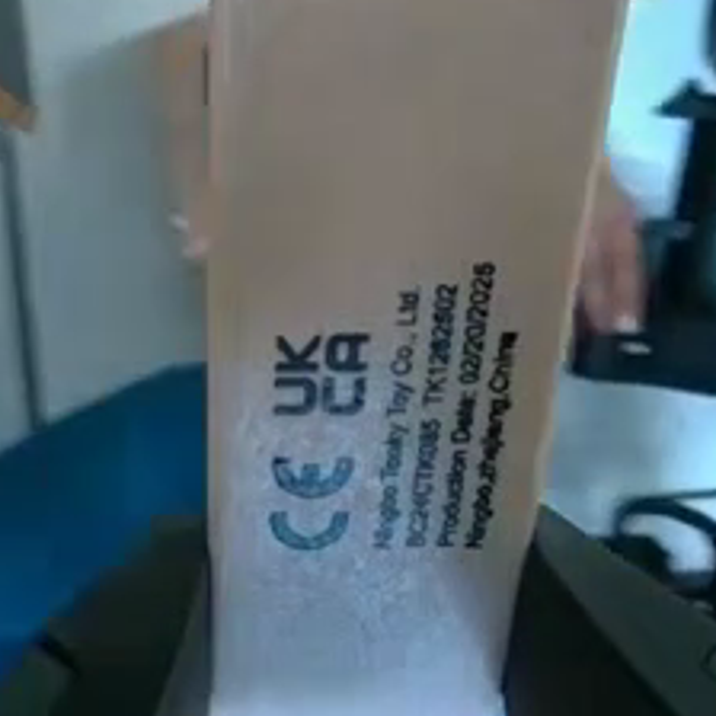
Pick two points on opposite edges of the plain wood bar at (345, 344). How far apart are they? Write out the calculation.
Actual size ≈ 2.8 cm
Edge pixels: (207, 342), (562, 348)
Size in the image = √((562 - 207)² + (348 - 342)²) = 355 px
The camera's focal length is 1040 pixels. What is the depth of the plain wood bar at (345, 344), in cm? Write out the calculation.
Depth = focal length × actual size / size in the image = 1040 × 2.8 / 355 = 8.2 cm
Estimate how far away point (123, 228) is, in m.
2.94
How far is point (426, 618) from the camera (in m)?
0.09
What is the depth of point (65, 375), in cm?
244.3
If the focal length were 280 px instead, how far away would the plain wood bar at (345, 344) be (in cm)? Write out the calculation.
Depth = focal length × actual size / size in the image = 280 × 2.8 / 355 = 2.2 cm
